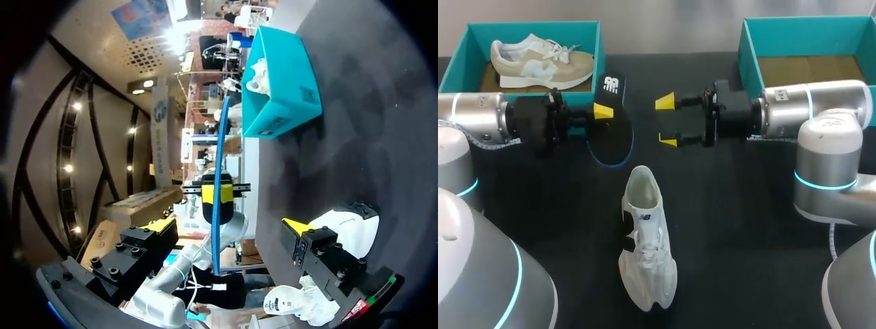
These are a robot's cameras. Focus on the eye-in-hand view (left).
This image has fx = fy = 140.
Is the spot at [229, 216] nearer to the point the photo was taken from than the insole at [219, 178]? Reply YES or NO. NO
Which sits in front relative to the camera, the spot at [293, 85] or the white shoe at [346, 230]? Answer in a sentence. When the spot at [293, 85] and the white shoe at [346, 230] are compared by distance to the camera, the closer is the white shoe at [346, 230].
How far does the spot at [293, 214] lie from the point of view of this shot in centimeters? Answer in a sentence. The spot at [293, 214] is at a depth of 42.5 cm.
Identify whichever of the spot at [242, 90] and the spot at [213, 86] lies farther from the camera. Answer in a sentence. Out of the spot at [242, 90] and the spot at [213, 86], the one further from the camera is the spot at [213, 86].
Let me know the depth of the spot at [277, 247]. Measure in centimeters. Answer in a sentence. The estimated depth of the spot at [277, 247] from the camera is 51.3 cm.
